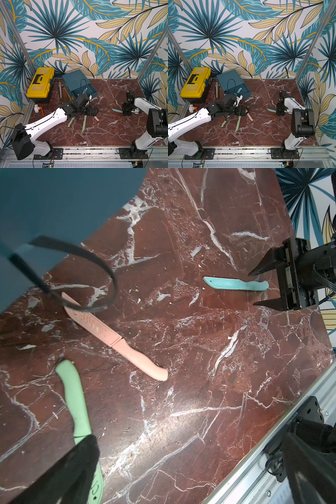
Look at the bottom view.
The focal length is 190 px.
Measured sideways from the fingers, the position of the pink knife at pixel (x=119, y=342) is 4 inches to the left.
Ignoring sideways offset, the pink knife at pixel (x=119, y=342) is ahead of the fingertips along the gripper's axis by 6 inches.
